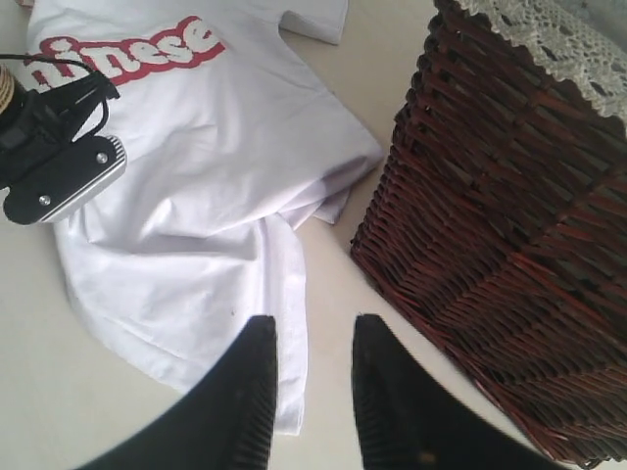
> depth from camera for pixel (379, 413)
Around 0.087 metres
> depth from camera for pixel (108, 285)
Around 0.452 metres
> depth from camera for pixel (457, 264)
Around 0.347 metres
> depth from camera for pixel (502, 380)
Around 0.413 metres
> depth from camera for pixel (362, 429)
Around 0.106 metres
